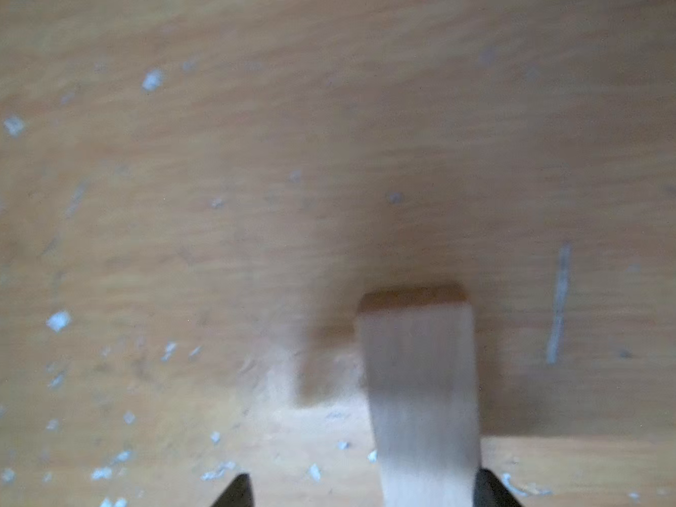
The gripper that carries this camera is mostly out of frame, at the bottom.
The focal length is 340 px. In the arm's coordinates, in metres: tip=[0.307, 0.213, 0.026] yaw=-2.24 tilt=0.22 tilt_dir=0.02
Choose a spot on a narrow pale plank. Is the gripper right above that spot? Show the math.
Narrow pale plank: at (438, 381)
Spot straight below the gripper: (364, 442)
Offset right in the picture ≈ 0.020 m
Offset up in the picture ≈ 0.031 m
Picture right, in the arm's axes = (cos(yaw), sin(yaw)) = (cos(-2.24), sin(-2.24)) = (-0.620, -0.784)
Picture up, in the arm's axes = (-sin(yaw), cos(yaw)) = (0.784, -0.620)
Move = offset right × picture right + offset up × picture up = 0.020 × (-0.620, -0.784) + 0.031 × (0.784, -0.620) = (0.012, -0.035) m
Goal = tip + move = (0.307, 0.213) + (0.012, -0.035) = (0.319, 0.178) m
Distance to move = √(0.012² + (-0.035)²) = 0.037 m
Lined up (within 0.02 m)? 0.037 ≥ 0.02, so no
